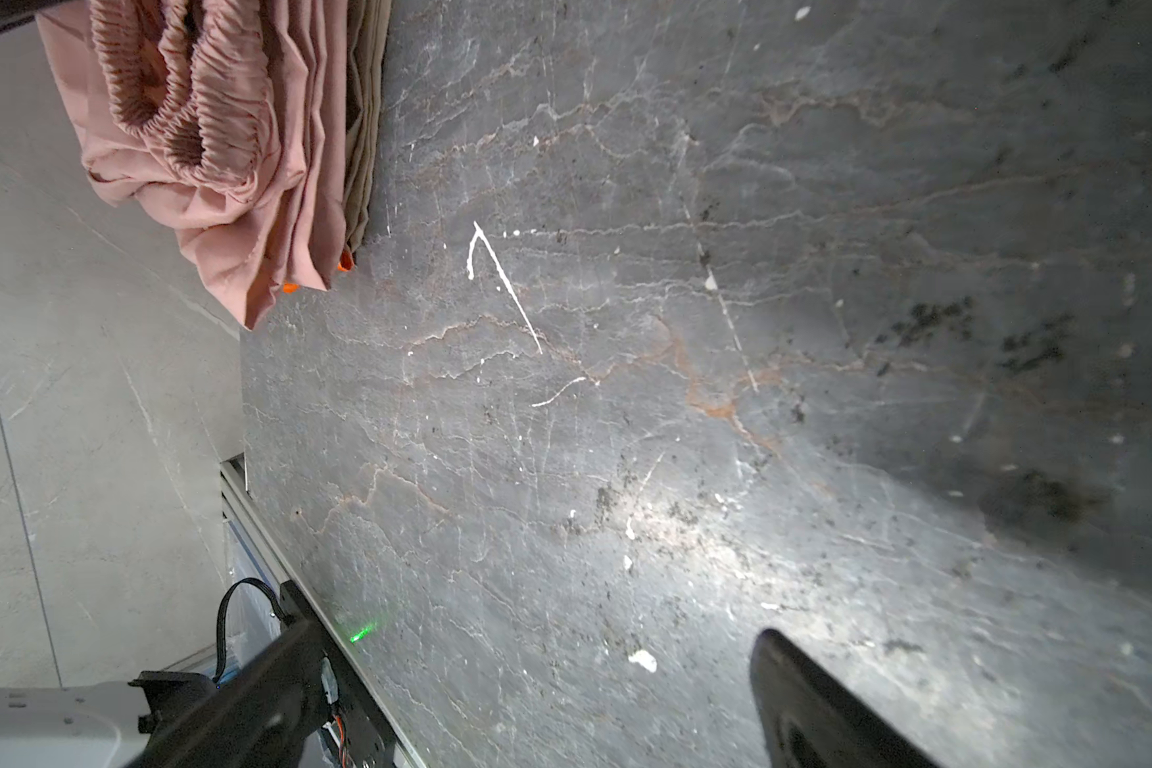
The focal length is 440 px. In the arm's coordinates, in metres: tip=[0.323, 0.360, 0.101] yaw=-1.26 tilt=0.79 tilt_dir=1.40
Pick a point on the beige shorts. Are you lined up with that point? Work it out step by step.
Beige shorts: pixel (363, 137)
Spot straight below the gripper: (695, 517)
Error right in the image ≈ -0.193 m
Error up in the image ≈ 0.165 m
Image right, in the arm's axes = (cos(yaw), sin(yaw)) = (cos(-1.26), sin(-1.26)) = (0.306, -0.952)
Image up, in the arm's axes = (-sin(yaw), cos(yaw)) = (0.952, 0.306)
Move = error right × image right + error up × image up = -0.193 × (0.306, -0.952) + 0.165 × (0.952, 0.306) = (0.098, 0.234) m
Goal = tip + move = (0.323, 0.360) + (0.098, 0.234) = (0.421, 0.594) m
Length of the move = √(0.098² + 0.234²) = 0.254 m
Lined up (within 0.02 m)? 0.254 ≥ 0.02, so no
